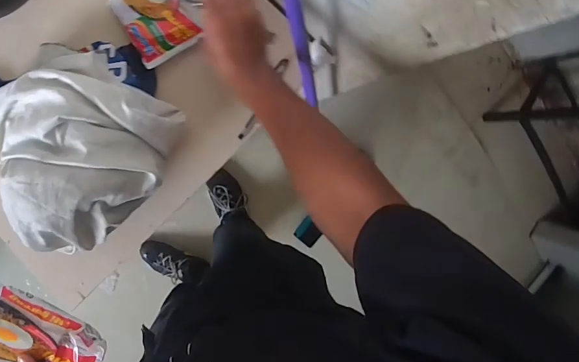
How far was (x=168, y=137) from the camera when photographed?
506 millimetres

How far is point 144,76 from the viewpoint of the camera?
0.542 m

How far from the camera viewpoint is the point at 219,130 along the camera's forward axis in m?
0.611

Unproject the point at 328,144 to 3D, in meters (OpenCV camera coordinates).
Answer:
(0.040, -0.036, 0.399)

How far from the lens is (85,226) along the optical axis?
46.6 centimetres

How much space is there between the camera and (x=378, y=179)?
1.239 ft

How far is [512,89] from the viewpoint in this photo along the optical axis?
1.607 meters

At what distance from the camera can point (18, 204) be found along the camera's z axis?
16.19 inches

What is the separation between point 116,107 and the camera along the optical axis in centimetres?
44.1

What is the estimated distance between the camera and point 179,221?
131.2cm
